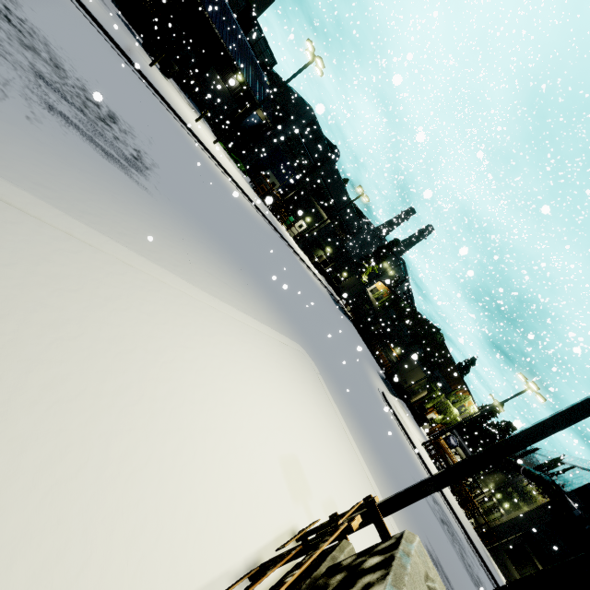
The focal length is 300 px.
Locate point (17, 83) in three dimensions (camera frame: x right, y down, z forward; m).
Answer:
(-4.94, -3.76, 5.24)

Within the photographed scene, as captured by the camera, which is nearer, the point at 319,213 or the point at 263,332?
the point at 263,332

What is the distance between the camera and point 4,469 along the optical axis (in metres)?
1.96

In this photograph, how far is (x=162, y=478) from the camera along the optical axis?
290cm

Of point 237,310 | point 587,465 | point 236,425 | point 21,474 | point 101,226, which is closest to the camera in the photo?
point 21,474

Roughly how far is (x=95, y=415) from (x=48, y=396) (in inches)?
16.4

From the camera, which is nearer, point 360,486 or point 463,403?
point 360,486

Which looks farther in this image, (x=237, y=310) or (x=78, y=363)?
(x=237, y=310)

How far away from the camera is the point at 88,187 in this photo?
17.3ft

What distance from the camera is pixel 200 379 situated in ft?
14.2

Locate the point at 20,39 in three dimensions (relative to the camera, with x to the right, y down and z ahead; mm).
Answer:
(-5898, -5501, 6344)

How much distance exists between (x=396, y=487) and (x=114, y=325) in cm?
1213

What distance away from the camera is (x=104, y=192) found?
5.62m

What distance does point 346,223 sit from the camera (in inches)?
1961

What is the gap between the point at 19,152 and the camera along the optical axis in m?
4.25

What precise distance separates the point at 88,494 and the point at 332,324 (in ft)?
69.8

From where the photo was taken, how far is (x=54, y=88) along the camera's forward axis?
6359mm

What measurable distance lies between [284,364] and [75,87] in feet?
28.7

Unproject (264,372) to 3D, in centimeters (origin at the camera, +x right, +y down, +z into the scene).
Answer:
(-67, 168, 637)

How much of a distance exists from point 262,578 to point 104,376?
231 cm

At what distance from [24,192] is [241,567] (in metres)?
4.84

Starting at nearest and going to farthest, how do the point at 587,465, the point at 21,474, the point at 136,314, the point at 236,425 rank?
the point at 21,474, the point at 136,314, the point at 236,425, the point at 587,465

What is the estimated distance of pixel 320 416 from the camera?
7797 millimetres
